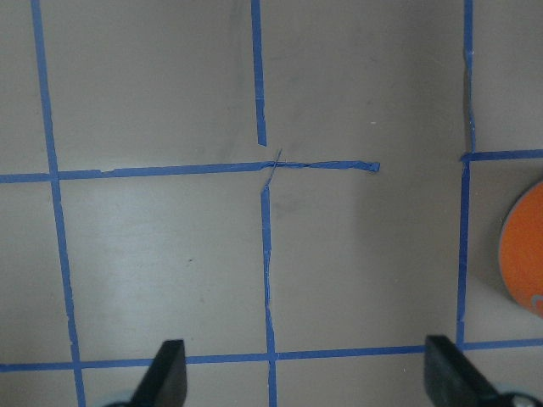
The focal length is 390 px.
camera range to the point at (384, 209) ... 469 millimeters
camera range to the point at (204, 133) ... 453 millimeters
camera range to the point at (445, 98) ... 451 millimeters
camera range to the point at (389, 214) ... 470 millimeters
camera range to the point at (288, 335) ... 490 millimeters
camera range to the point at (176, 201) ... 464 millimeters
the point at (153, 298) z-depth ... 481 millimeters
